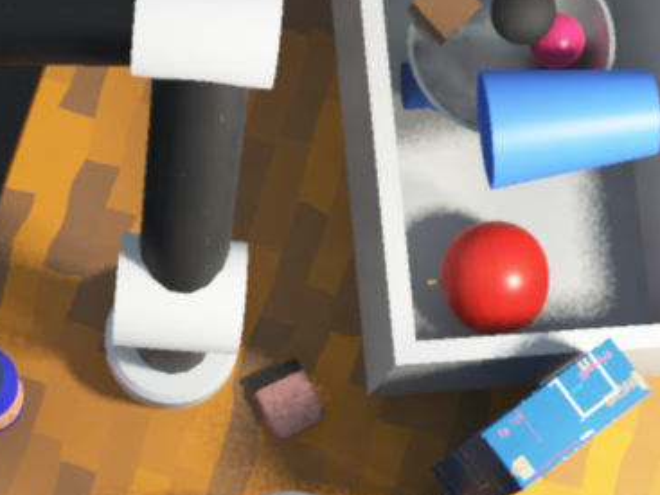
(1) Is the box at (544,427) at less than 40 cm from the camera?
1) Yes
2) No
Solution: 2
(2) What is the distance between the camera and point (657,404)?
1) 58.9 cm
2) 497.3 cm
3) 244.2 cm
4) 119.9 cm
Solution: 4
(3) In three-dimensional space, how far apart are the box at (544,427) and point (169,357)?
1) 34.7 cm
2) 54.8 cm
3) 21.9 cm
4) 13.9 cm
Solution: 3
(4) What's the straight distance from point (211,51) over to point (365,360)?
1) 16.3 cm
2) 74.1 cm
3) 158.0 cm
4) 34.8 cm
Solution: 4
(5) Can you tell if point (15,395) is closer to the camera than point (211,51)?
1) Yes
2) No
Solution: 2
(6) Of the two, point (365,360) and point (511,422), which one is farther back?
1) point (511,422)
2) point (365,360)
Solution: 2
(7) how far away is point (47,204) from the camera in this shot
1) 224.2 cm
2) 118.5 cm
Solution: 2
